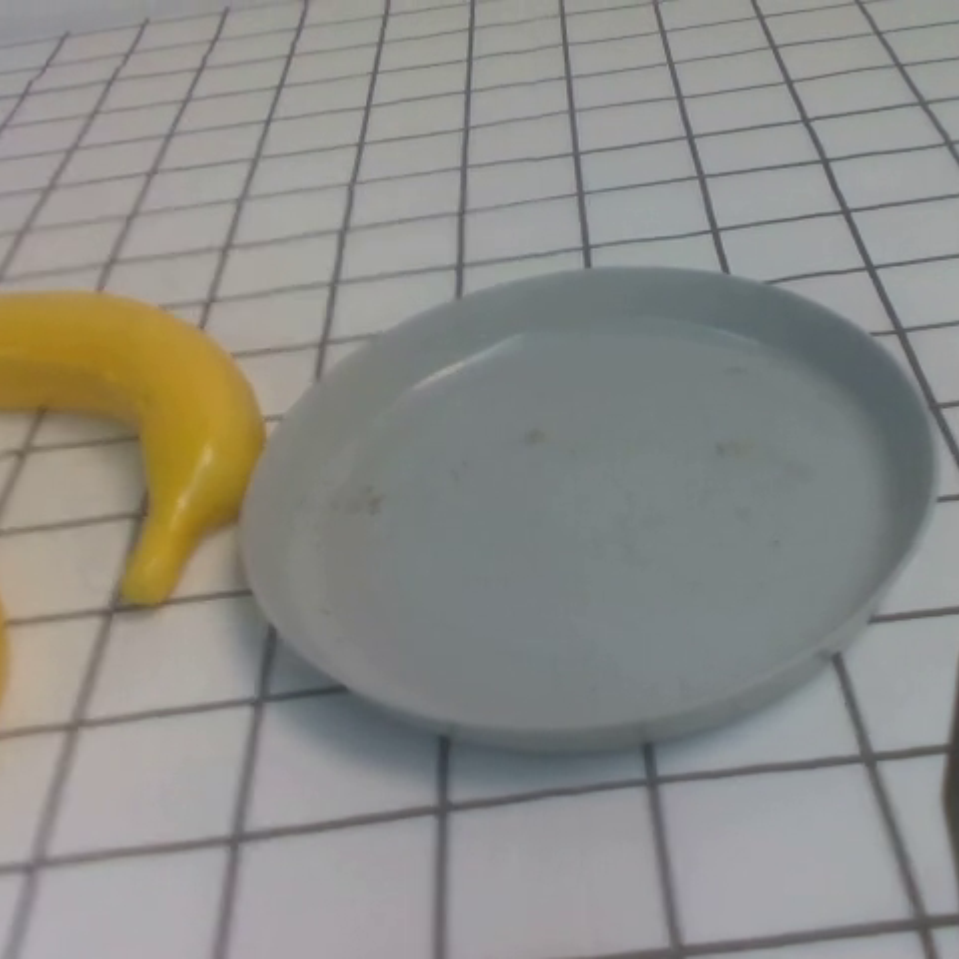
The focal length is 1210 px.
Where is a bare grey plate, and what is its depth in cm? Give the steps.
Pixel: (597, 507)
Edge pixels: (245, 508), (929, 508)
Size in the image = 929 - 245 = 684 px
Physical size: about 18.3 cm
Distance from the camera = focal length * physical size / size in the image = 1210 * 18.3 / 684 = 32.4 cm
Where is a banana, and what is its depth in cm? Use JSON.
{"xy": [95, 353], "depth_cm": 38.3}
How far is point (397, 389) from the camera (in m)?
0.388
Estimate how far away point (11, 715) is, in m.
0.320
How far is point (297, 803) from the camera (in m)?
0.287
